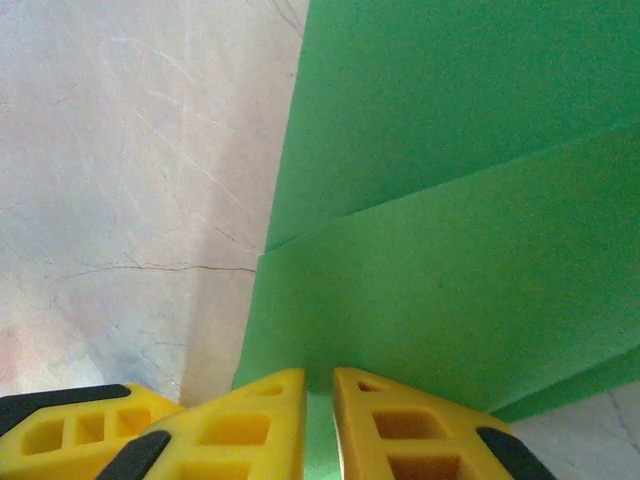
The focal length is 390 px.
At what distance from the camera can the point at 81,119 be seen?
112 millimetres

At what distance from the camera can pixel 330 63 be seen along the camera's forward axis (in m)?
0.07

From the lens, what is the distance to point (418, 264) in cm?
6.6

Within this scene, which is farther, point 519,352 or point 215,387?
point 215,387

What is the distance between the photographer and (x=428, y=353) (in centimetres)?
7.0

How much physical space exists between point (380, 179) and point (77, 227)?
11.8 centimetres

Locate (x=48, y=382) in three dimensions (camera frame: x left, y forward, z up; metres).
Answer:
(0.153, 0.222, -0.081)

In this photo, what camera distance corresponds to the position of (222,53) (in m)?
0.08

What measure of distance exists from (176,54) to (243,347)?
71 millimetres

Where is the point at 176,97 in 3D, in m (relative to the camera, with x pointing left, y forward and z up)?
(0.031, 0.089, 0.033)

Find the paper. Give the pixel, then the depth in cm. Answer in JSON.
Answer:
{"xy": [450, 200], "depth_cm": 6.1}

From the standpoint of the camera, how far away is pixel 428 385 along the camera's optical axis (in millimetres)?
72

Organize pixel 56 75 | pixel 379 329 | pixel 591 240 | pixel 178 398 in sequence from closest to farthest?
pixel 591 240 → pixel 379 329 → pixel 56 75 → pixel 178 398

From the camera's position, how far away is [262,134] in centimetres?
7.9

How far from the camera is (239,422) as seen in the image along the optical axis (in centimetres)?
7.1

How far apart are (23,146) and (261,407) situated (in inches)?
5.15

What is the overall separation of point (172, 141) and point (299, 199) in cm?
3.8

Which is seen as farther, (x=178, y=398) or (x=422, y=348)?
(x=178, y=398)
